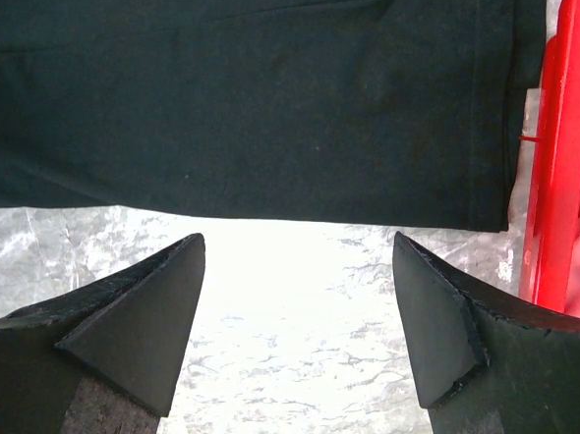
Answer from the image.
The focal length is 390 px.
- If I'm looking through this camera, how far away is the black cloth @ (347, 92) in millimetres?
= 249
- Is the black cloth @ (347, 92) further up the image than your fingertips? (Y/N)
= Y
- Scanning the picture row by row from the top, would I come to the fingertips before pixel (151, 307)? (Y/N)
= Y
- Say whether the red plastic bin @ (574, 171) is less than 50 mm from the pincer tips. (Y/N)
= N
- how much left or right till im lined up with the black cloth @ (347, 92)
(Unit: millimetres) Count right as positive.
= 28
